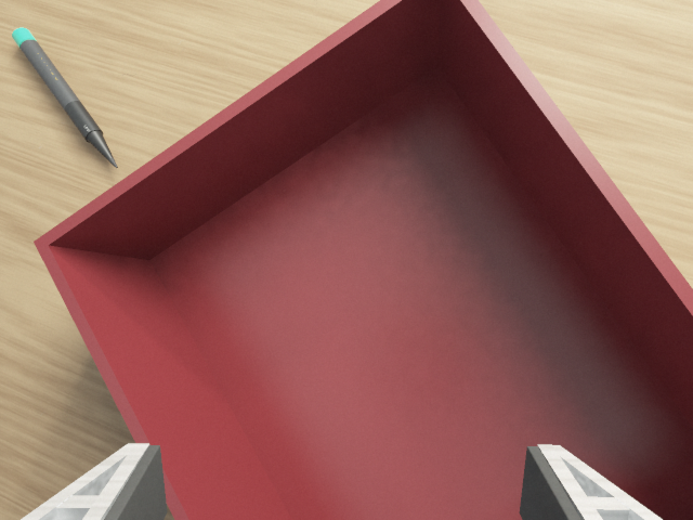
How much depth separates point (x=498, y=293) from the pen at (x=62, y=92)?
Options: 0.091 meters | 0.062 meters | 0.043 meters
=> 0.043 meters
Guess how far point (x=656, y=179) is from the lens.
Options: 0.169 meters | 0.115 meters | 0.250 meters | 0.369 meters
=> 0.250 meters
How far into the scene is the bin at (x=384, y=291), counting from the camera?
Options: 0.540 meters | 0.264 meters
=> 0.264 meters
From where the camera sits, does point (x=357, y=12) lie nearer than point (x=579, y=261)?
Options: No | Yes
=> No
